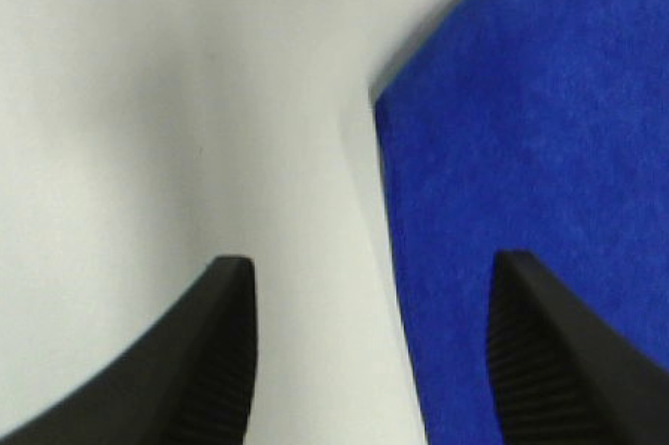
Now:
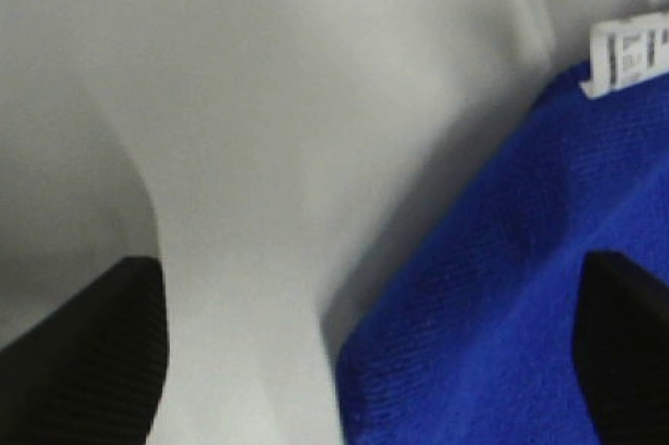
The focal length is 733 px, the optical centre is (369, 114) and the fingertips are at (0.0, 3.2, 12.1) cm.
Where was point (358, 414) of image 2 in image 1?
[387, 133]
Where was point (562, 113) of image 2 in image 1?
out of view
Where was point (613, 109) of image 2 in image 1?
out of view
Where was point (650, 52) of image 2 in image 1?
out of view
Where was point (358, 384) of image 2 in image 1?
[386, 114]
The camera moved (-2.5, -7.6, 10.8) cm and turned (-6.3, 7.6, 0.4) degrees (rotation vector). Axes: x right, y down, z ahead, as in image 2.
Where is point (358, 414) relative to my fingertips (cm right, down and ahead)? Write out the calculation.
Same point in image 1: (387, 133)
Lens distortion: small
Without the rotation = (387, 133) rotated by (6.3, -7.6, -0.4) degrees = (289, 52)
Shift in y = 52 − 414 = -362 px
Pixels from centre = 52 − 114 = -62 px
Depth = (focal length × move down − pixels from centre × move ahead) ÷ shift = (733 × (-7.6) − (-62) × 10.8) ÷ (-362) = (-5570.8 − (-669.6)) ÷ (-362) = -4901.2 ÷ (-362) = 13.5 cm
Right of the camera = (x − centre x) × depth ÷ focal length = (358 − 369) × 13.5 ÷ 733 = -0.2 cm
Down from the camera = (y − centre y) × depth ÷ focal length = (414 − 114) × 13.5 ÷ 733 = 5.5 cm
From the fingertips = (right, down, depth) − fingertips = (-0.2, 5.5, 13.5) − (0.0, 3.2, 12.1) = (-0.2, 2.3, 1.4) cm
Would closing now pinch that exact spot? no
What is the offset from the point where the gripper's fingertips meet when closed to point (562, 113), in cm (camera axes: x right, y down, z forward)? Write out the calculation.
Same point in image 1: out of view, so can't triangulate
Estimated depth ≈ 14.2 cm
Right of the camera = (x − centre x) × depth ÷ focal length = (562 − 369) × 14.2 ÷ 733 = 3.7 cm
Down from the camera = (y − centre y) × depth ÷ focal length = (113 − 114) × 14.2 ÷ 733 = 0.0 cm
From the fingertips = (right, down, depth) − fingertips = (3.7, 0.0, 14.2) − (0.0, 3.2, 12.1) = (3.7, -3.2, 2.1) cm
Would closing now pinch that exact spot? no
